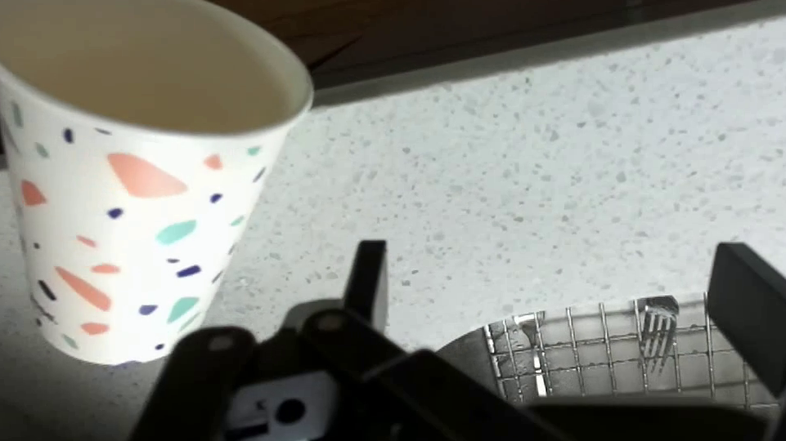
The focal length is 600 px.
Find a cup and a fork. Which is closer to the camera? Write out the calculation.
Cup: pixel (154, 93), depth ≈ 16.0 cm
Fork: pixel (653, 327), depth ≈ 49.1 cm
Depths: 16.0 < 49.1
Answer: cup
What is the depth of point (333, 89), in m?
0.230
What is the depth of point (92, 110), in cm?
14.3
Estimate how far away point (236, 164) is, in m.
0.157
